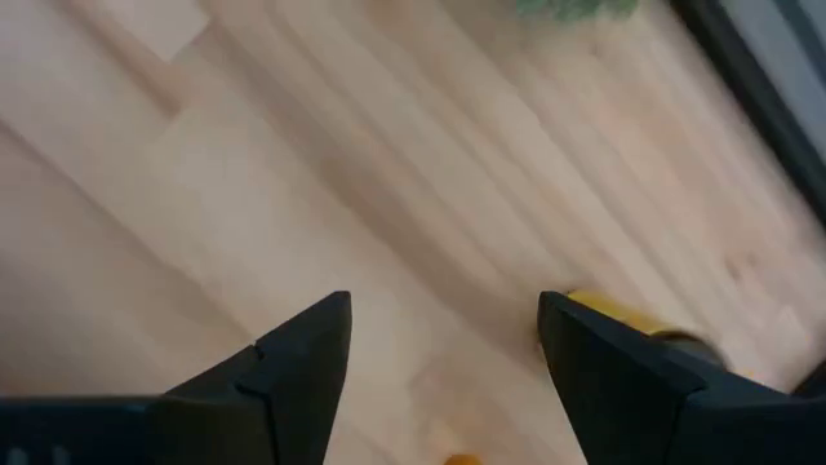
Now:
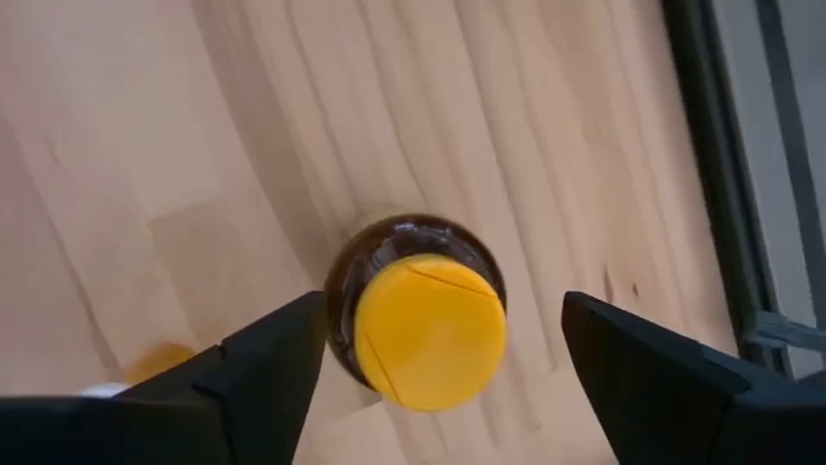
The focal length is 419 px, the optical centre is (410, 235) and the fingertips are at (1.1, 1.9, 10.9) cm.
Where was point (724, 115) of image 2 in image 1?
[779, 102]
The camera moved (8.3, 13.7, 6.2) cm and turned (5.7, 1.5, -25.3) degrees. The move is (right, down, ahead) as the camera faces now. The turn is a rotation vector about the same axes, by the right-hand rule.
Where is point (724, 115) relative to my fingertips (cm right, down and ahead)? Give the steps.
Same point in image 1: (779, 102)
Lens distortion: small
Without the rotation = (779, 102) rotated by (-5.7, -1.5, 25.3) degrees = (770, 309)
Shift in y = 309 − 115 = 194 px
Pixels from centre = 309 − 235 = 74 px
Depth = (focal length × move down − pixels from centre × move ahead) / shift = (419 × 13.7 − 74 × 6.2) / 194 = (5740.3 − 458.8) / 194 = 5281.5 / 194 = 27.2 cm
Right of the camera ≈ 20.7 cm
Down from the camera ≈ -7.9 cm
Offset = (right, down, depth) − fingertips = (20.7, -7.9, 27.2) − (1.1, 1.9, 10.9) = (19.6, -9.8, 16.3) cm
Between the fingers? no
